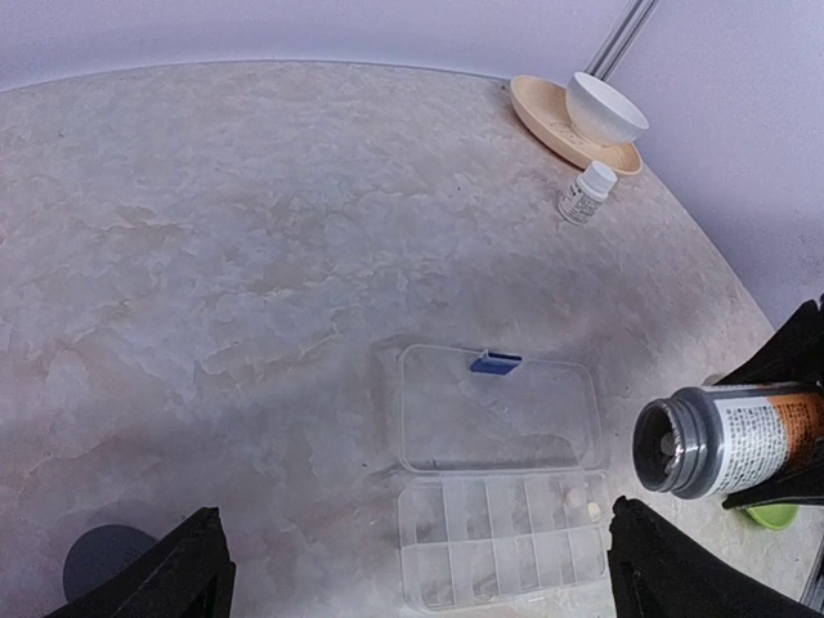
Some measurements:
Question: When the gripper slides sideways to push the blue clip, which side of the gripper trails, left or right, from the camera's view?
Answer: Left

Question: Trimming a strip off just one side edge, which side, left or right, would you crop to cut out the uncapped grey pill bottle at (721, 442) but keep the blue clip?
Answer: Right

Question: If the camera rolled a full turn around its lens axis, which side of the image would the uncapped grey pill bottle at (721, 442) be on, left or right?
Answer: Right

